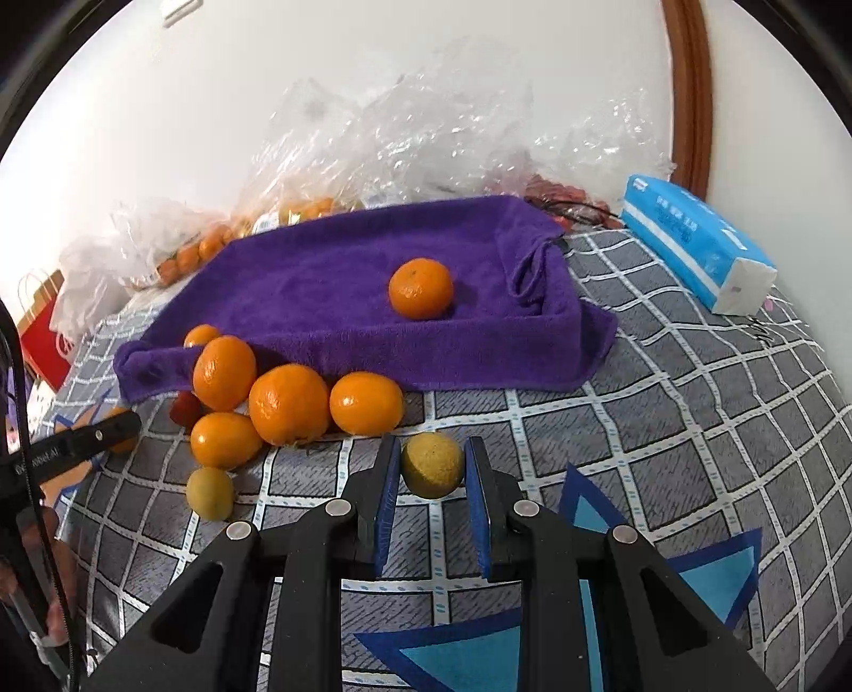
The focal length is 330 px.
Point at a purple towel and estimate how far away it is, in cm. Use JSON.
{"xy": [341, 286], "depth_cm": 25.9}
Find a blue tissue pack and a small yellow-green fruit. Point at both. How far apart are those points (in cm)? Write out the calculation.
Blue tissue pack: pixel (698, 241), depth ~ 17.9 cm
Small yellow-green fruit: pixel (432, 464), depth ~ 10.7 cm
Gap across the image ~ 24.2 cm
Depth gap = 17.9 - 10.7 = 7.2 cm
Total distance = sqrt(gap across the image**2 + depth gap**2) = sqrt(24.2**2 + 7.2**2) = 25.2 cm
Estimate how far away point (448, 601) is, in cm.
9.6
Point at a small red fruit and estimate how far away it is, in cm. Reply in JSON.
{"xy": [185, 409], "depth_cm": 16.4}
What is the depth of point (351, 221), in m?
0.31
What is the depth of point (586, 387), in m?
0.16
